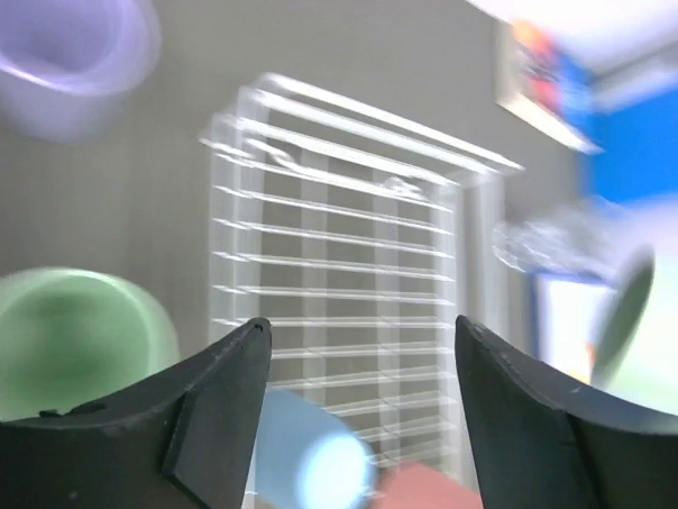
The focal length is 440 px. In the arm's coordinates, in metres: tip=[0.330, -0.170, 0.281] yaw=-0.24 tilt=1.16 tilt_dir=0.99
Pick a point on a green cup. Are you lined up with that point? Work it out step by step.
Green cup: pixel (79, 334)
Going straight down, the gripper lands at: (168, 337)
Error right in the picture ≈ -0.070 m
Error up in the picture ≈ -0.001 m
Picture right, in the arm's axes = (cos(yaw), sin(yaw)) = (cos(-0.24), sin(-0.24)) = (0.971, -0.238)
Picture up, in the arm's axes = (-sin(yaw), cos(yaw)) = (0.238, 0.971)
Move = error right × picture right + error up × picture up = -0.070 × (0.971, -0.238) + (-0.001) × (0.238, 0.971) = (-0.068, 0.016) m
Goal = tip + move = (0.330, -0.170) + (-0.068, 0.016) = (0.262, -0.154) m
Length of the move = √((-0.068)² + 0.016²) = 0.070 m
Lined up (within 0.02 m)? 0.070 ≥ 0.02, so no
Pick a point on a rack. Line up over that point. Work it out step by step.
Rack: pixel (336, 201)
Going straight down, the gripper lands at: (168, 337)
Error right in the picture ≈ 0.155 m
Error up in the picture ≈ 0.143 m
Picture right, in the arm's axes = (cos(yaw), sin(yaw)) = (cos(-0.24), sin(-0.24)) = (0.971, -0.238)
Picture up, in the arm's axes = (-sin(yaw), cos(yaw)) = (0.238, 0.971)
Move = error right × picture right + error up × picture up = 0.155 × (0.971, -0.238) + 0.143 × (0.238, 0.971) = (0.185, 0.102) m
Goal = tip + move = (0.330, -0.170) + (0.185, 0.102) = (0.515, -0.068) m
Length of the move = √(0.185² + 0.102²) = 0.211 m
Already lined up (within 0.02 m)? 0.211 ≥ 0.02, so no
